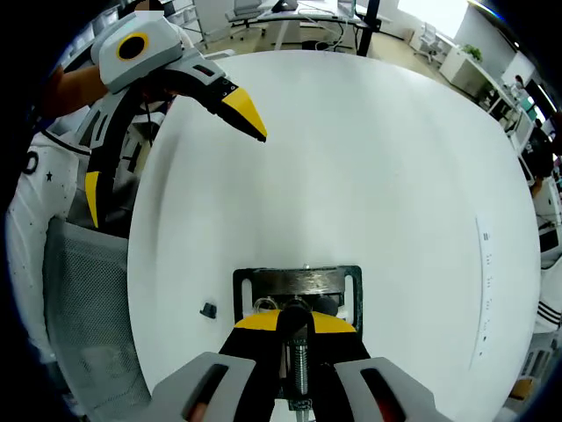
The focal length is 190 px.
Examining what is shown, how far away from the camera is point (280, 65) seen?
0.297m

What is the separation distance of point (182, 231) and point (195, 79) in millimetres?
173

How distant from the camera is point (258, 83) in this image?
27.6 cm

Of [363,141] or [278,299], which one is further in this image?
[363,141]

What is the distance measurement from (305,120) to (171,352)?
0.379m

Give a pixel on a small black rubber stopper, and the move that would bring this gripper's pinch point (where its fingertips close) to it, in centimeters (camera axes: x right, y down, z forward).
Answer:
[294, 315], offset (-0.1, 0.1, -1.1)

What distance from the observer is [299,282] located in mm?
146

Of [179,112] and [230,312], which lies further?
[179,112]

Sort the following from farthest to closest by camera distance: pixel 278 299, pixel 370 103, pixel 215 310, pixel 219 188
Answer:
pixel 370 103 → pixel 219 188 → pixel 215 310 → pixel 278 299

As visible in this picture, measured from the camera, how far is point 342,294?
14.3 cm

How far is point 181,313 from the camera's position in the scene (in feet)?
0.582

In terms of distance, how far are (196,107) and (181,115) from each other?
0.105 feet

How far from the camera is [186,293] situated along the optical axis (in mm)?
184

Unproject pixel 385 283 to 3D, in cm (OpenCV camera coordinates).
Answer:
(11.0, 7.0, 18.5)

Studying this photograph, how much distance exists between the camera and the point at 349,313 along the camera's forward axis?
177 mm

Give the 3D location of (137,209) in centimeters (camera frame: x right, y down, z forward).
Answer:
(-23.4, -1.9, 21.4)

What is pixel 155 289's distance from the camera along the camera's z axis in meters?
0.184

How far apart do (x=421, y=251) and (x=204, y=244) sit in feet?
0.884
